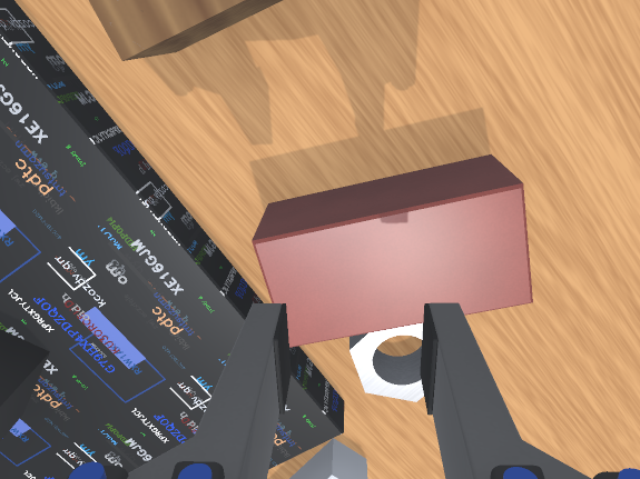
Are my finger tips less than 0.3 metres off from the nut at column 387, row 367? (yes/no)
yes

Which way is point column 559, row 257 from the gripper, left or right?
right

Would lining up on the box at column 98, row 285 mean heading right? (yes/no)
no

